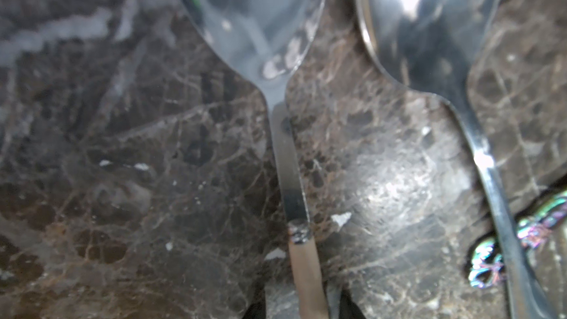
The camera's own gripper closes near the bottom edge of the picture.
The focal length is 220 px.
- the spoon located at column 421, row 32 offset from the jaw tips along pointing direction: 0.8 cm
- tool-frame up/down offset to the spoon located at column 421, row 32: up 9.6 cm
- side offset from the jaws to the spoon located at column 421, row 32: right 3.3 cm
